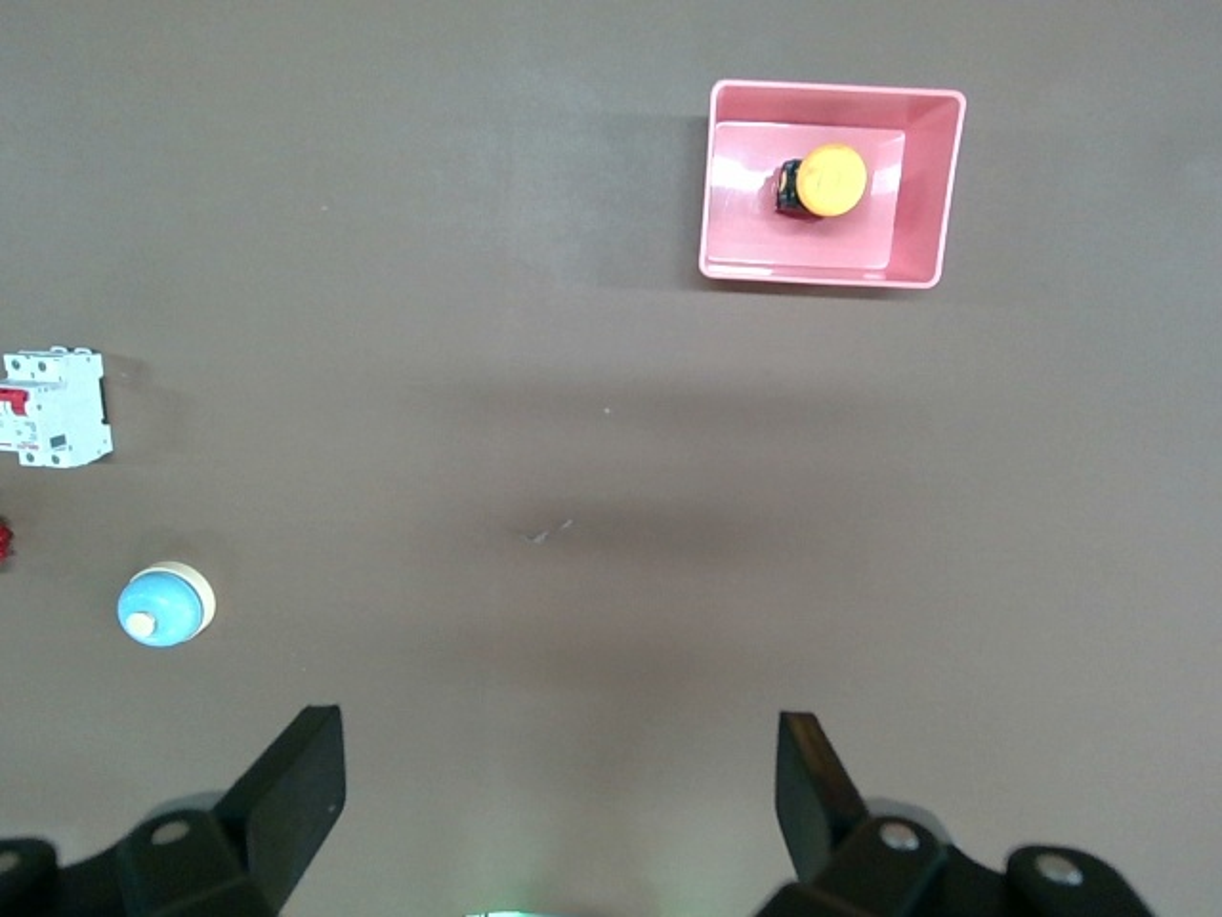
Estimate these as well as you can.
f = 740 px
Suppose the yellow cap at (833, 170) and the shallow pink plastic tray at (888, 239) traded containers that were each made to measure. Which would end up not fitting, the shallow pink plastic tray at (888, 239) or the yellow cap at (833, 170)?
the shallow pink plastic tray
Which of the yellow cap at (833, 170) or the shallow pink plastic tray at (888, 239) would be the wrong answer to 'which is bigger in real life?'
the yellow cap
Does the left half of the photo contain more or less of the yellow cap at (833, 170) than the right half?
less
